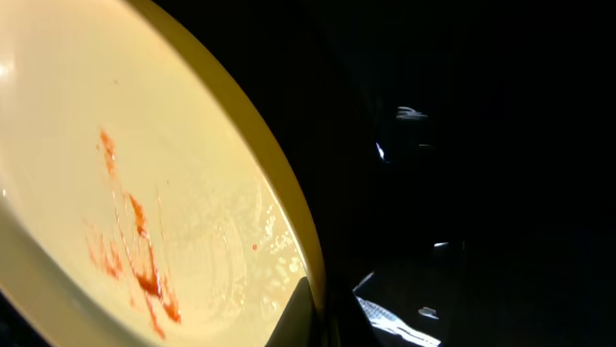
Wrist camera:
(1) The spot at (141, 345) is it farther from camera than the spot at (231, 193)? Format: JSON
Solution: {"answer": true}
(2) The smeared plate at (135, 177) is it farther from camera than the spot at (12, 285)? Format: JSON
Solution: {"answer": false}
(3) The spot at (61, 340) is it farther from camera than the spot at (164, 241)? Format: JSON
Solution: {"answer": true}
